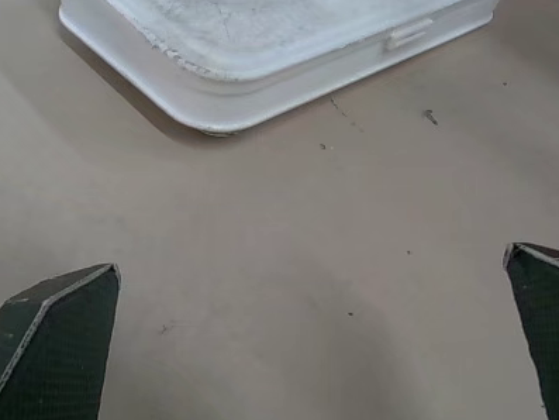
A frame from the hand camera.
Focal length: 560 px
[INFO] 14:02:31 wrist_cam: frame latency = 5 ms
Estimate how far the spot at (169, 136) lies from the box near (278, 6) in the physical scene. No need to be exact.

6 centimeters

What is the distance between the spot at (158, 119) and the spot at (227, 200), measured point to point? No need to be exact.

4 centimeters

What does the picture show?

Two dark gripper fingers reach over a plain beige surface with a few specks of debris, with part of a white plastic container or lid at the top.

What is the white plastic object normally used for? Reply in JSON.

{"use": "probably storing or covering things, as a container or lid"}

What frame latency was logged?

5 ms

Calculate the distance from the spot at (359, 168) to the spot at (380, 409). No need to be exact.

9 centimeters

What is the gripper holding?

Nothing

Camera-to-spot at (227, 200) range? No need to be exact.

17 centimeters

